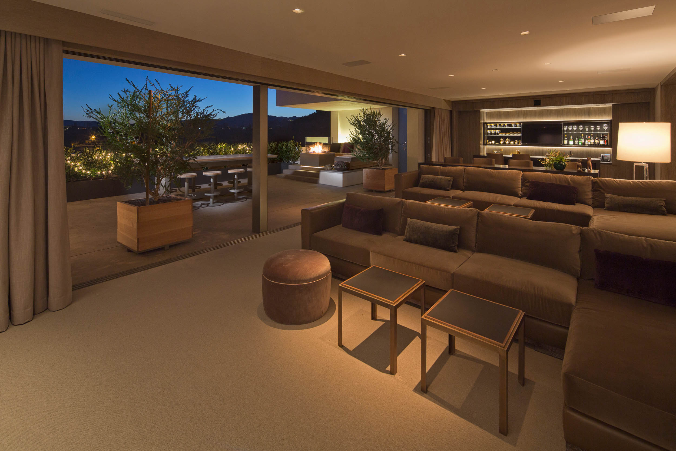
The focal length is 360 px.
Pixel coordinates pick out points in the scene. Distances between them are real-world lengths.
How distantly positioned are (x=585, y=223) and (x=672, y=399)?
3.80 m

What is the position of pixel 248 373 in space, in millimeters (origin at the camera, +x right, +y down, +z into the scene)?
(-576, 958, 2316)

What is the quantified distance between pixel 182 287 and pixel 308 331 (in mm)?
1610

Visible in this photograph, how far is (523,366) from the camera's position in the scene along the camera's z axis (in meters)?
2.16

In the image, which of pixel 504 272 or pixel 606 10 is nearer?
pixel 504 272

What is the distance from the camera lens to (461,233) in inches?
134

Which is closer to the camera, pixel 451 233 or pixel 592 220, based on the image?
pixel 451 233

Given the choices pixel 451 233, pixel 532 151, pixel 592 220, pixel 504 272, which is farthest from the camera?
pixel 532 151

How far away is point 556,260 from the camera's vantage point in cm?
279

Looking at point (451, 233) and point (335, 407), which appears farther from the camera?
point (451, 233)

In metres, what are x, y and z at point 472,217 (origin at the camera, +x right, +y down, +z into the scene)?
(1.26, -0.07, 3.37)

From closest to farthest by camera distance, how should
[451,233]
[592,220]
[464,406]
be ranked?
[464,406], [451,233], [592,220]

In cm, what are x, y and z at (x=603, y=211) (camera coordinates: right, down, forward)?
(355, -18, 479)

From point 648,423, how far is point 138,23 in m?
4.84

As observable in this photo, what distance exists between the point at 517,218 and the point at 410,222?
0.97 metres

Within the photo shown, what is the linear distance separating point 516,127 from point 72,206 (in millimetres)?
12374

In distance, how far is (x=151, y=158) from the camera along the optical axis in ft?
15.4

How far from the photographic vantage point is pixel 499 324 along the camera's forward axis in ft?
6.59

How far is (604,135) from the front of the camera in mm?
9953

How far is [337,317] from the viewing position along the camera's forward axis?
308cm

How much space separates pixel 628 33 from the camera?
4234 millimetres

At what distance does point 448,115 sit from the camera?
1205 centimetres

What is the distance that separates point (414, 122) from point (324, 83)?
5566 mm
